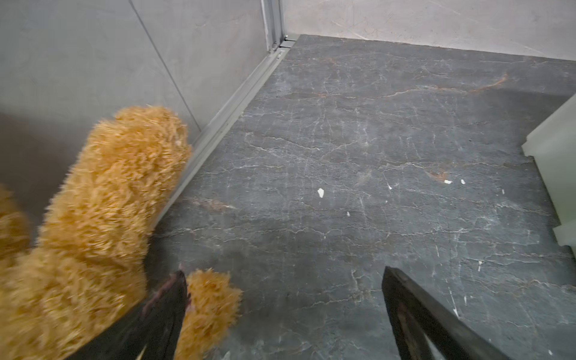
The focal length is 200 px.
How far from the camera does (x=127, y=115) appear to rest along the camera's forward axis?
6.67 inches

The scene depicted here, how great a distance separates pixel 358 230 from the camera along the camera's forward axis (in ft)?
0.617

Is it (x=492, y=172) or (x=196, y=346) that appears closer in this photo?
(x=196, y=346)

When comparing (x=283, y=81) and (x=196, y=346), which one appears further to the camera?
(x=283, y=81)

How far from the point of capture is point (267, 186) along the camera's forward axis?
0.733 ft

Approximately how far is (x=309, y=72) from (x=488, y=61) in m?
0.279

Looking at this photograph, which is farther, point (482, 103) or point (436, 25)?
point (436, 25)

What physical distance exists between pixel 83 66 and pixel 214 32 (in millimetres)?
197

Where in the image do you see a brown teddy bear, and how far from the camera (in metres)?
[102,199], 0.141 metres

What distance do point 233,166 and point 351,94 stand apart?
197 mm

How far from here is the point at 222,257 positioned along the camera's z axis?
185 mm

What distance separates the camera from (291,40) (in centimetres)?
45.8

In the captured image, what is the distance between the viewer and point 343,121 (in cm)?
27.0

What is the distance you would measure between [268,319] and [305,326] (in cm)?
2.9

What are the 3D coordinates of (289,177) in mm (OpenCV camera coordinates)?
(1, 7, 228)

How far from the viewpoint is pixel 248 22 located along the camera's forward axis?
405 mm

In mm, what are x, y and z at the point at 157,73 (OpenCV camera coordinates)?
(-174, -120, 269)

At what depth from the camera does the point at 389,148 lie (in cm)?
23.7
